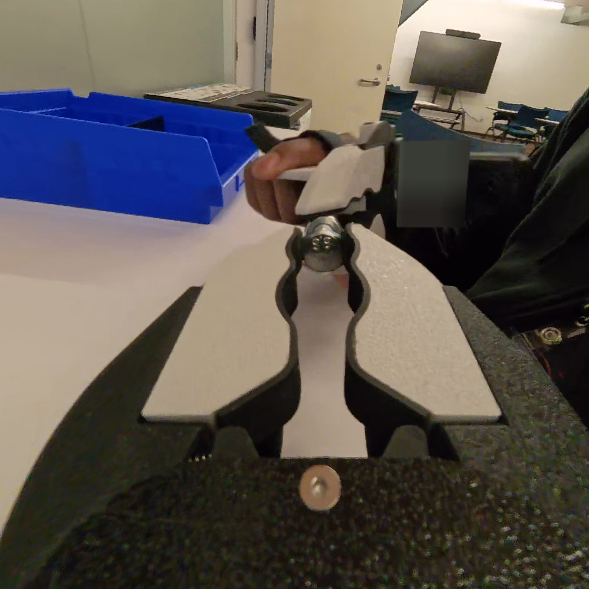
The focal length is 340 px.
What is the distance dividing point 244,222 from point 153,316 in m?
0.183

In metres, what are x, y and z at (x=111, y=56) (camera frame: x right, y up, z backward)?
(-0.531, 0.703, -0.971)

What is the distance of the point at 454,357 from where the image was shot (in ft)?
0.246

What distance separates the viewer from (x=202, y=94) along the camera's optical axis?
1.249 meters

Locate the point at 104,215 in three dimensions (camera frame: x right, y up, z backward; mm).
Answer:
(-208, 91, -389)

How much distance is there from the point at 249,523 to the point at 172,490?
0.013 metres

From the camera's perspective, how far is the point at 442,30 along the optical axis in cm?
430.7

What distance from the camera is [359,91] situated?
7.919 feet

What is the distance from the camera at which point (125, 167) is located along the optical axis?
35.3 cm

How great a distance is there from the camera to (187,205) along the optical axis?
0.377 m

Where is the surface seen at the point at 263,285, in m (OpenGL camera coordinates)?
(-0.008, 0.003, -0.097)

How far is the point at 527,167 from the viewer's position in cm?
18.7

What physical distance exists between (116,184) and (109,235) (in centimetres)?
6.0

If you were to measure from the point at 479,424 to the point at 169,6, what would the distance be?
164.4 cm

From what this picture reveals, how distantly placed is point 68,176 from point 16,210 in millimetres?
66

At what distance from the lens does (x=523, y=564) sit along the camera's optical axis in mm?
45

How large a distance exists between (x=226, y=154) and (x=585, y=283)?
48.9 cm

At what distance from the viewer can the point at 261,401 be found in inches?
2.78
